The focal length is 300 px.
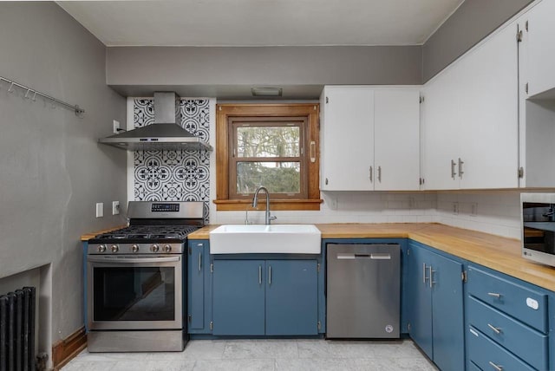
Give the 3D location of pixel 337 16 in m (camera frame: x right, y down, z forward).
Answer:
(0.44, -1.24, 2.18)

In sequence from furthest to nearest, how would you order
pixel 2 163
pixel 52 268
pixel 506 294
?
pixel 52 268, pixel 2 163, pixel 506 294

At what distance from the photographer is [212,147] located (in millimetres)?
2945

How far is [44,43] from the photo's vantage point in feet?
6.35

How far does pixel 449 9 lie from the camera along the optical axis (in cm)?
213

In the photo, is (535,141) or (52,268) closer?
(535,141)

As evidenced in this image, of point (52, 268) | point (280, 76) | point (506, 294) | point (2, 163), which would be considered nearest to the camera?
point (506, 294)

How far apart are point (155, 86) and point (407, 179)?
2382 millimetres

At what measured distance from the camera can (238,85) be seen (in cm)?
263

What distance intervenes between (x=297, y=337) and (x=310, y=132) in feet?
6.13

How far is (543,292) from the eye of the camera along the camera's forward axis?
1.14 m

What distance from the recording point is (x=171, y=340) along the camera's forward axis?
224 centimetres

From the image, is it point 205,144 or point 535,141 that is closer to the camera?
point 535,141

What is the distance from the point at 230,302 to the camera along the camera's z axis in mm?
2328

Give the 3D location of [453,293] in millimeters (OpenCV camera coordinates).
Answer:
(1024, 627, 1718)

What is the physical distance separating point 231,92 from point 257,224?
1301 mm

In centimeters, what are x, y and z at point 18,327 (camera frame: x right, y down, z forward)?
(-145, 79, 166)

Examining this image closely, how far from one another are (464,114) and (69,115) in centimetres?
281

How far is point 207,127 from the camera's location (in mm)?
2984

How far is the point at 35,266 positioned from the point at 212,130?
1.78 metres

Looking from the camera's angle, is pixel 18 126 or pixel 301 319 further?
pixel 301 319

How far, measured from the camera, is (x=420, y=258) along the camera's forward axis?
2.13 metres

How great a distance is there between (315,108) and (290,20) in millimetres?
926
